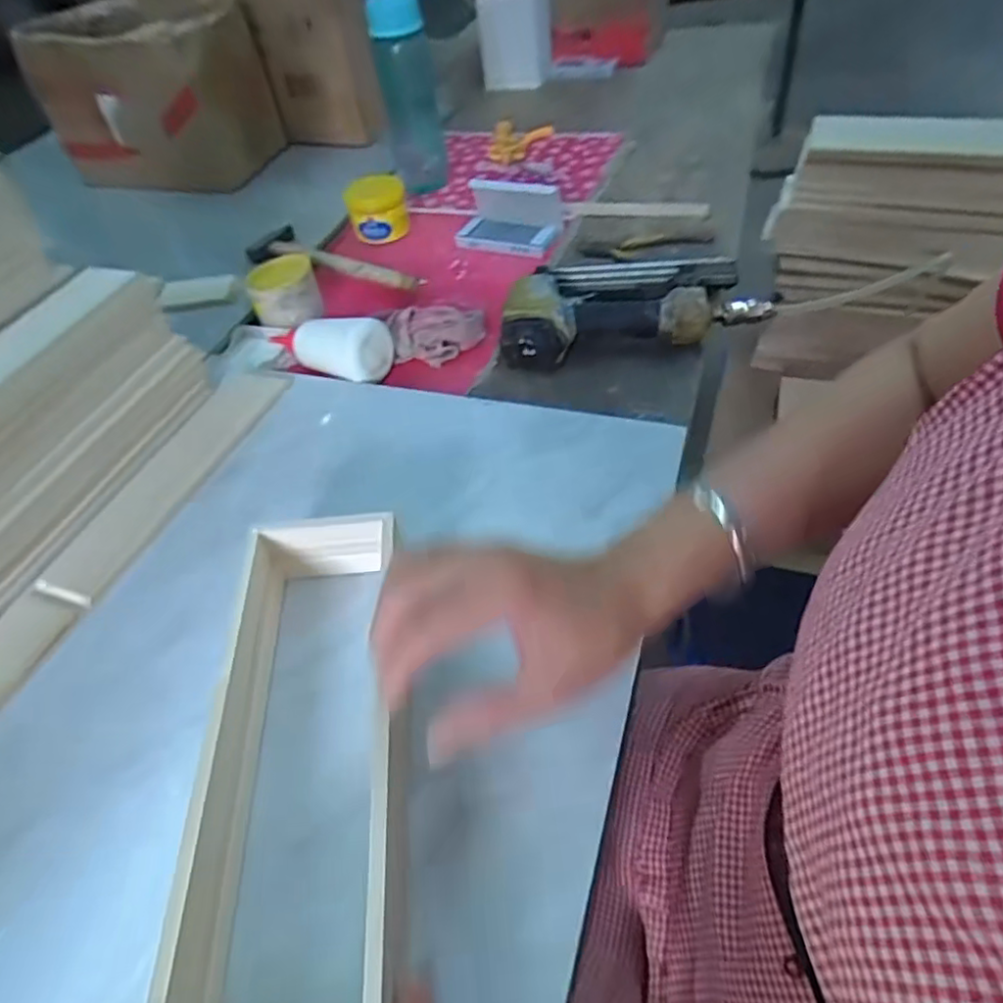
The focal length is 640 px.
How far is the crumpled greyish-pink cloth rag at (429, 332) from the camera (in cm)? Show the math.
Endpoints: (392, 339), (486, 333)
True size ≈ 10.0 cm
Apparent size = √((486 - 392)² + (339 - 333)²) = 94 px
Depth = focal length × true size / apparent size = 640 × 10.0 / 94 = 68.1 cm
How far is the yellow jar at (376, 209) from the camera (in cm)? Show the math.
Endpoints: (378, 173), (378, 245)
True size ≈ 9.8 cm
Apparent size = 245 - 173 = 72 px
Depth = focal length × true size / apparent size = 640 × 9.8 / 72 = 87.1 cm
